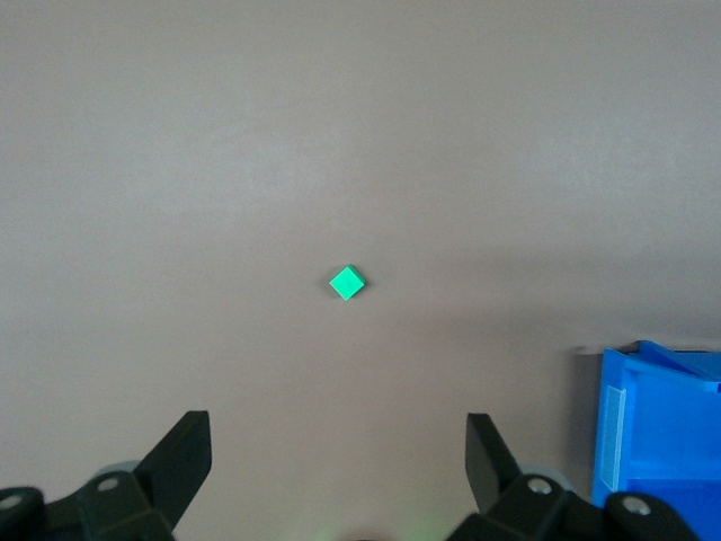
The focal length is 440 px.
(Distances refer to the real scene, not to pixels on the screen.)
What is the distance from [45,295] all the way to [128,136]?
274 millimetres

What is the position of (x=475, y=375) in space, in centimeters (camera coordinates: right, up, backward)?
(16.8, -15.1, -65.3)

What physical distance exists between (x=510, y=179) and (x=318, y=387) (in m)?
0.414

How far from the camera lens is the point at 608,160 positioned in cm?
60.4

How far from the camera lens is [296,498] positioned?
692 millimetres

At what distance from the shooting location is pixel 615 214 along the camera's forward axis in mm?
614

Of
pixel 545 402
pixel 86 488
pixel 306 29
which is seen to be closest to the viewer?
pixel 86 488

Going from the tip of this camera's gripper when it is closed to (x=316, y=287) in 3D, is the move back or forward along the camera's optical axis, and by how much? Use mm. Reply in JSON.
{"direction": "forward", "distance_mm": 479}

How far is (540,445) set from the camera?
66.3cm

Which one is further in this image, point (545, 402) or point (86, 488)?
point (545, 402)

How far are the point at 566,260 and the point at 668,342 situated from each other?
193 mm

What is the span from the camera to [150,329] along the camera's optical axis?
662mm

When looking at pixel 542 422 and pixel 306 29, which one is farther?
pixel 542 422

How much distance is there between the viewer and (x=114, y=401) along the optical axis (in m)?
0.681

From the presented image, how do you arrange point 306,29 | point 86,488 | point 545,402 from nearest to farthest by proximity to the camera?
point 86,488, point 306,29, point 545,402

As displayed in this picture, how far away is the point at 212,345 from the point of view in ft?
2.171

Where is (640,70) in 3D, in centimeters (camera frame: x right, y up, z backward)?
(37.5, 27.8, -58.6)

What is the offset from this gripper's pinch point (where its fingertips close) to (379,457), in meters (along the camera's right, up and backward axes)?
(0.034, -0.220, -0.513)

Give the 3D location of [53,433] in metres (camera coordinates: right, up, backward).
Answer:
(-0.494, -0.252, -0.689)

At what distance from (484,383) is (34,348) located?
0.693 m

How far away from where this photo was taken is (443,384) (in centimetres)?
65.7

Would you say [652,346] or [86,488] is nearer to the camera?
[86,488]

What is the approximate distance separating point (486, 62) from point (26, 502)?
646 mm

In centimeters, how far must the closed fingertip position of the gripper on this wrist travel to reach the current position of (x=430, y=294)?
48.8

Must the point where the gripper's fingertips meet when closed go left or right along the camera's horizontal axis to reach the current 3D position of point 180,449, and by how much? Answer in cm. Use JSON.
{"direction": "left", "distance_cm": 4.4}

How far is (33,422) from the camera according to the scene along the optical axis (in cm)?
68.7

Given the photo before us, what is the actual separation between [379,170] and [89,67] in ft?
1.418
